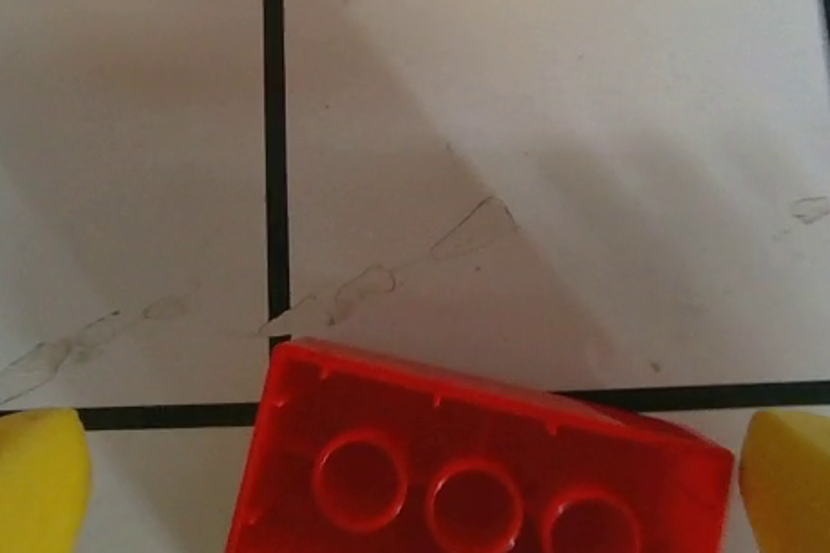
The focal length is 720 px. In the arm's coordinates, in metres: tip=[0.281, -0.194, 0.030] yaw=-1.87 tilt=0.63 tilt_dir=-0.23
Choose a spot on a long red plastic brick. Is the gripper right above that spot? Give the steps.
Long red plastic brick: at (411, 488)
Going straight down, the gripper lands at: (414, 437)
Offset right in the image ~ -0.001 m
Offset up in the image ~ -0.007 m
Image right, in the arm's axes = (cos(yaw), sin(yaw)) = (cos(-1.87), sin(-1.87)) = (-0.295, -0.956)
Image up, in the arm's axes = (-sin(yaw), cos(yaw)) = (0.956, -0.295)
Move = offset right * image right + offset up * image up = -0.001 * (-0.295, -0.956) + (-0.007) * (0.956, -0.295) = (-0.006, 0.003) m
Target = tip + move = (0.281, -0.194) + (-0.006, 0.003) = (0.275, -0.191) m
Distance to move = sqrt((-0.006)**2 + 0.003**2) = 0.007 m
Lined up (within 0.02 m)? 0.007 < 0.02, so yes
